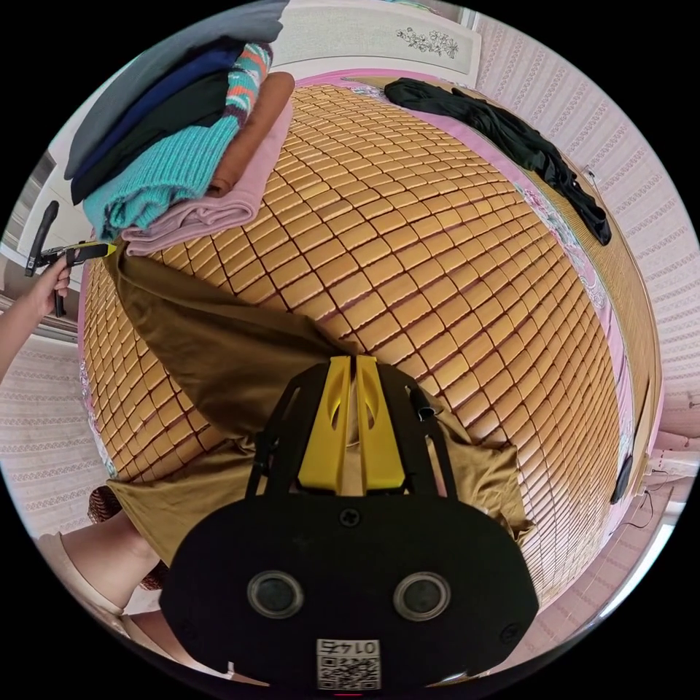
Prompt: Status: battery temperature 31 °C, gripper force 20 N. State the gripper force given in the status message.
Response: The gripper force is 20 N.

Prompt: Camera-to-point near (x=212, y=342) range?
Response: 24.8 cm.

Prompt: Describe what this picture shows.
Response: A gripper with yellow jaws is over a bed covered by a tiled mat, with an olive-brown piece of clothing being handled, a stack of folded clothes, and a hand holding another gripper at the left.

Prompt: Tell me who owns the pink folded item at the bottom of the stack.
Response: Can't tell from the photo.

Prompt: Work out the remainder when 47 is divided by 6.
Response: The remainder is 5.

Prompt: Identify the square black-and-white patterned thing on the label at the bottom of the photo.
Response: It is a QR code.

